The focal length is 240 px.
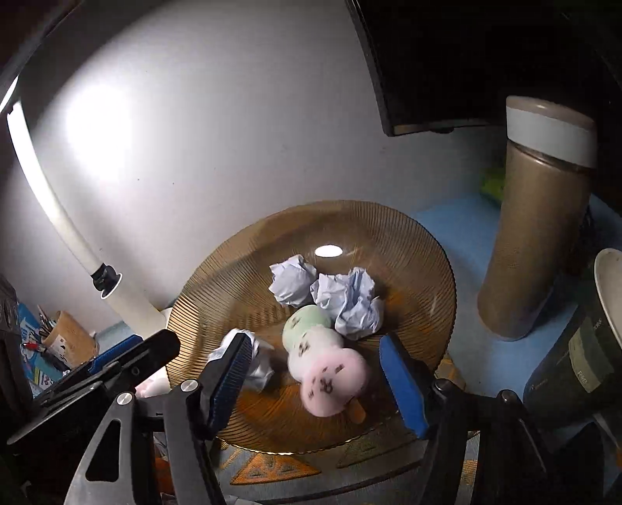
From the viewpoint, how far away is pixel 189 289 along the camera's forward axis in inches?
9.87

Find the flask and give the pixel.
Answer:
(533, 248)

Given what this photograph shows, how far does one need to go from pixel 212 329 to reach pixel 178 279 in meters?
0.137

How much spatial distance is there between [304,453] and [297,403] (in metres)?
0.087

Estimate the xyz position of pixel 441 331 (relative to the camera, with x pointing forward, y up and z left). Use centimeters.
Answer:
(14.1, -3.9, -8.6)

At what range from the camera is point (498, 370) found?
0.154 meters

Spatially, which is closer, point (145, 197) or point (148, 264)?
point (145, 197)

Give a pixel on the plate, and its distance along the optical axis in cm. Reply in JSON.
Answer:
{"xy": [420, 272], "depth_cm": 20.1}

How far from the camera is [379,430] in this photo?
0.523 ft

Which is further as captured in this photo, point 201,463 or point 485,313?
point 485,313

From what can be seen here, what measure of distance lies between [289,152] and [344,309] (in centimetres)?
19.1

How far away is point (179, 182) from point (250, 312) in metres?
0.186

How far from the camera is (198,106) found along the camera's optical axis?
0.641ft

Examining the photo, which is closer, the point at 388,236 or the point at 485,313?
the point at 485,313

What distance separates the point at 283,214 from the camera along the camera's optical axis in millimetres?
303

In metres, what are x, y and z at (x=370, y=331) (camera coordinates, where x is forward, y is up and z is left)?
(0.203, -0.051, -0.050)

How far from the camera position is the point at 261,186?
0.277m

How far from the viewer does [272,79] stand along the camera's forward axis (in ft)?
0.644

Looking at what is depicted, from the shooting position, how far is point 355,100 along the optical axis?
228mm
